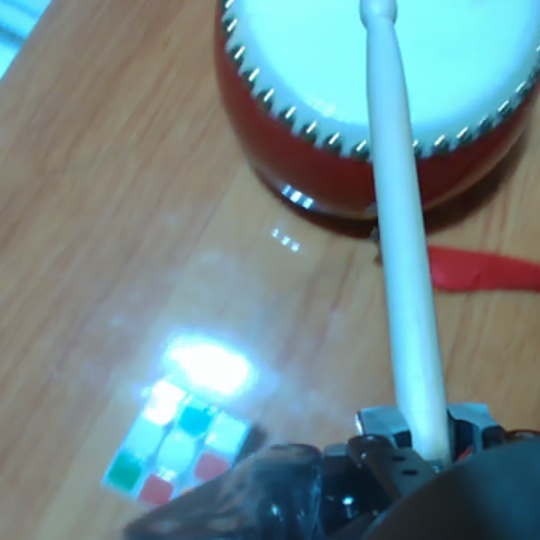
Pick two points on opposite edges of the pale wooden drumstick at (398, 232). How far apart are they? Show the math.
Physical span ≈ 1.3 cm
Opposite edges: (380, 235), (423, 229)
Apparent span = √((423 - 380)² + (235 - 229)²) = 43 px
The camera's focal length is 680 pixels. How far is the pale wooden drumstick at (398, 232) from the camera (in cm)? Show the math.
Distance = focal length · physical span / apparent span = 680 · 1.3 / 43 = 20.6 cm
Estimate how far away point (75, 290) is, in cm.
41.3
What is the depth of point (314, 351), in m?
0.408
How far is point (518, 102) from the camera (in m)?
0.330
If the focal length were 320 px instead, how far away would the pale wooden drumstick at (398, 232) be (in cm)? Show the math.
Distance = focal length · physical span / apparent span = 320 · 1.3 / 43 = 9.7 cm
